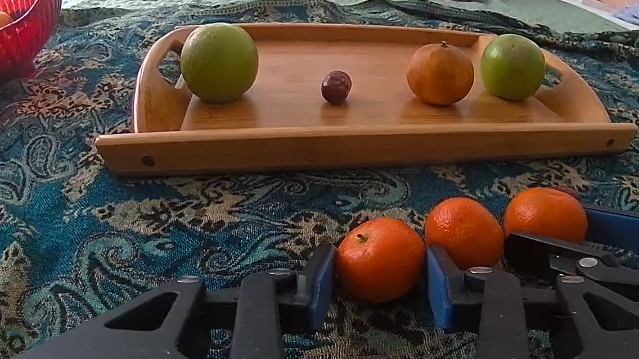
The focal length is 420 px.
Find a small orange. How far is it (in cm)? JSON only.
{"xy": [379, 259], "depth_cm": 14.3}
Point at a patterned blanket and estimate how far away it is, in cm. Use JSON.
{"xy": [42, 241], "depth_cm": 15.1}
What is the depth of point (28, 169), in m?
0.20
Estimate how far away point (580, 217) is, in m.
0.18
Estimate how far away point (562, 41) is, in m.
0.60
